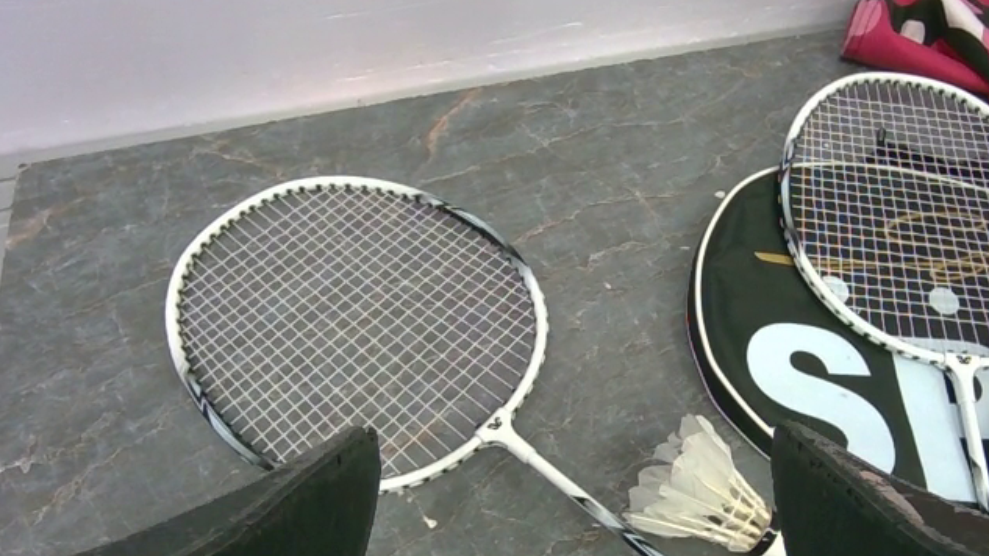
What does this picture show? It shows badminton gear, including rackets, a shuttlecock and a black bag, on a grey marble-patterned surface in front of a robot gripper.
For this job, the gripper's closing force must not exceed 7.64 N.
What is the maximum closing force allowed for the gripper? The maximum closing force allowed is 7.64 N.
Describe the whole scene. Two white-framed badminton rackets are on a grey, marble-patterned surface, one lying directly on it and the other on top of a black bag with large white lettering. A feathered shuttlecock sits near the bag, between the dark gripper jaws. A pale wall runs along the back, and a pink, black and white patterned item is in the top right corner.
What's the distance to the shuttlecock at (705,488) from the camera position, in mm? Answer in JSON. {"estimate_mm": 310}
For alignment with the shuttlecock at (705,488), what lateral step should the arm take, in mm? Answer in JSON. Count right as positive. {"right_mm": 59}
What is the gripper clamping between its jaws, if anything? Nothing; the jaws are wide open.
